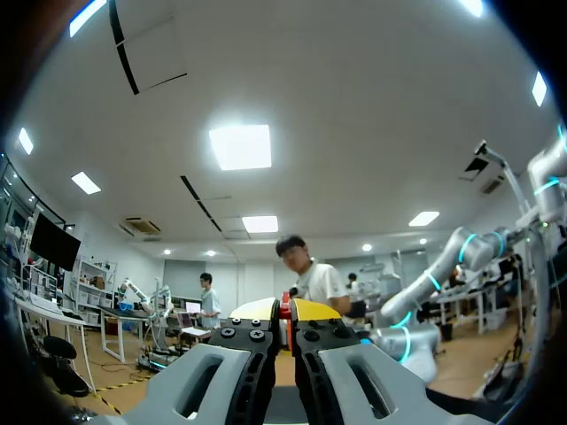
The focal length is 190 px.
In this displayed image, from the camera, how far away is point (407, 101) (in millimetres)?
1246

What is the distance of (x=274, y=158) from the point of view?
2016 mm

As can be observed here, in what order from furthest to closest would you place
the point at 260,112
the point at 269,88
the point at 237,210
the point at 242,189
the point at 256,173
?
the point at 237,210
the point at 242,189
the point at 256,173
the point at 260,112
the point at 269,88

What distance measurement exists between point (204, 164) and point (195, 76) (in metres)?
1.091

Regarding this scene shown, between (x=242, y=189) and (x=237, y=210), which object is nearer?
(x=242, y=189)

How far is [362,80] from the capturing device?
1.140 meters

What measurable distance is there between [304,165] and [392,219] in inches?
102.65

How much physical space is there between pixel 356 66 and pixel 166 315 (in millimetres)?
3913

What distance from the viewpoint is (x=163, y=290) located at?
2.709 m

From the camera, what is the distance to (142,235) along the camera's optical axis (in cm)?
356.3

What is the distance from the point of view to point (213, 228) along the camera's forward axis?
3537mm

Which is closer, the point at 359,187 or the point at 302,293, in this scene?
the point at 302,293

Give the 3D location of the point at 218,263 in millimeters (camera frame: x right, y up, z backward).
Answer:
(-2110, -1354, -5326)

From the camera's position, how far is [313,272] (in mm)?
1110

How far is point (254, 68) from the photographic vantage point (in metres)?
1.067

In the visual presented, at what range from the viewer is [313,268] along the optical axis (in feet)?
3.730

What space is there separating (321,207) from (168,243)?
3.598 meters

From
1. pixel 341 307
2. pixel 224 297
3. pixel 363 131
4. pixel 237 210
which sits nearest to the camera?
pixel 341 307

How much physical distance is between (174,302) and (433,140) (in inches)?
283.00

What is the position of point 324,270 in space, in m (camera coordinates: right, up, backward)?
(0.213, -0.300, -1.049)

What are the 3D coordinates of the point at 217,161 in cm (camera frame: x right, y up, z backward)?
(-79.8, 65.0, -195.6)

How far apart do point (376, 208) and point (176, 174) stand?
3.217 m

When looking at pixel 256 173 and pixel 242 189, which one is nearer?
pixel 256 173
